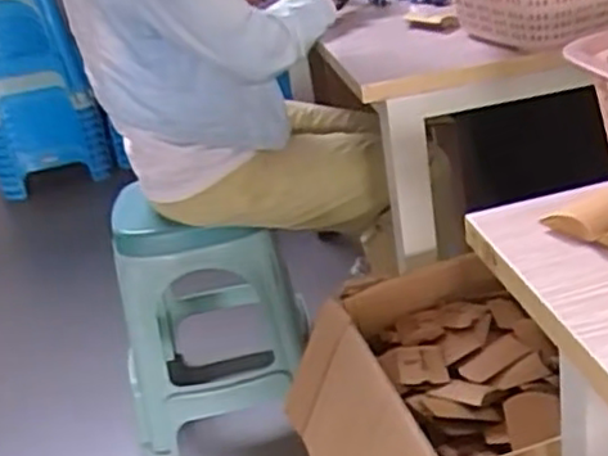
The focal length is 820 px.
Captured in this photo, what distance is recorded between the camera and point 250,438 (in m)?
1.60

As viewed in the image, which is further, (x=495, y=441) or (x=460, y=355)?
(x=460, y=355)

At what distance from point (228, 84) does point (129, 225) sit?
14.66 inches

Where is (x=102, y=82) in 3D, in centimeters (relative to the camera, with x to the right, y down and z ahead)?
(-33.4, -24.7, 146.5)

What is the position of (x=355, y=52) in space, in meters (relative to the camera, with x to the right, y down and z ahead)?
(0.082, -0.273, 1.268)

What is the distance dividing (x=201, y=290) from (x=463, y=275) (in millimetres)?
952

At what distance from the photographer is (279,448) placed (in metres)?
1.56

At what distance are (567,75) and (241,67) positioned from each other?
1.712 feet

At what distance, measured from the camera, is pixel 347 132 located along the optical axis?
1.65 meters

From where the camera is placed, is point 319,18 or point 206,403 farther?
point 206,403

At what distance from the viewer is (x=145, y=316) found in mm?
1588

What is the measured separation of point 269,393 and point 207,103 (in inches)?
22.02

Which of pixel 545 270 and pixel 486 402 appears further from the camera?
pixel 486 402

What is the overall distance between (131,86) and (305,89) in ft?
1.48

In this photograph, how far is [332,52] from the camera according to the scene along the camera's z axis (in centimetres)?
129.9

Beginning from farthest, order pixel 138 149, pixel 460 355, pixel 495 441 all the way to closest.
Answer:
pixel 138 149 → pixel 460 355 → pixel 495 441

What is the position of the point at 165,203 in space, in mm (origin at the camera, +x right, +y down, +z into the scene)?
(-241, -44, 1526)

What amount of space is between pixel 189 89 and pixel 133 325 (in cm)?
46.4

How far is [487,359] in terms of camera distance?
970 millimetres

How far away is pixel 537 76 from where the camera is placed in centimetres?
109.3

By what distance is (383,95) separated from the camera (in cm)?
106.8

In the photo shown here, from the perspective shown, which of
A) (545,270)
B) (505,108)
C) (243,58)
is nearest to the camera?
(545,270)

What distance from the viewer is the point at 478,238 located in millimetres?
626
